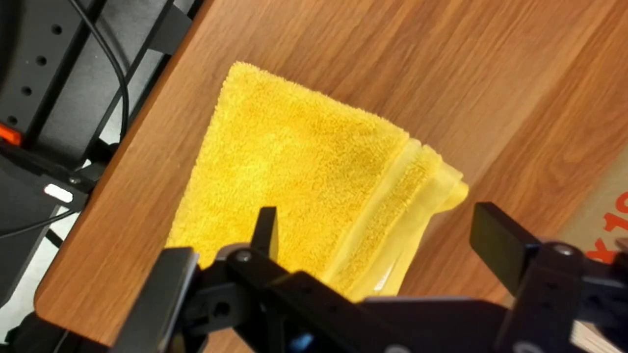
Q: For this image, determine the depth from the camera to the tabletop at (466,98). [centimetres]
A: 26.3 centimetres.
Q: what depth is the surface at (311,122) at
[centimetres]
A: 24.3 centimetres.
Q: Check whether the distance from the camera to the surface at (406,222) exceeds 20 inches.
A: No.
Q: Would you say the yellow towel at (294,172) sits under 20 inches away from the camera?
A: Yes.
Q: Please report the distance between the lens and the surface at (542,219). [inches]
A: 11.5 inches.
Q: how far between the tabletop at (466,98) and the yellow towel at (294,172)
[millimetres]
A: 136 millimetres.
